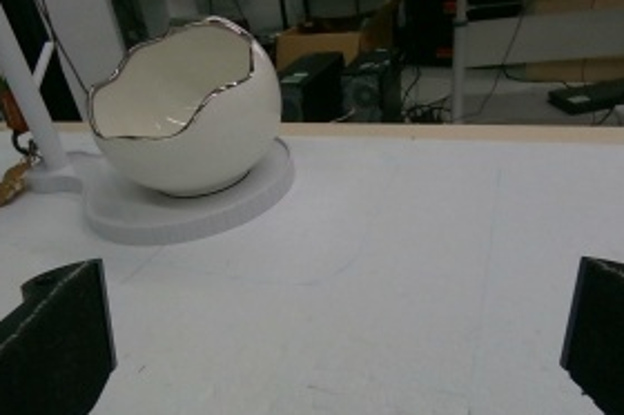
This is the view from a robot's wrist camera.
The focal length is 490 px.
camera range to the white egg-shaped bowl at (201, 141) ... 30cm
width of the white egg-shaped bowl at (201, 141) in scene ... 12cm
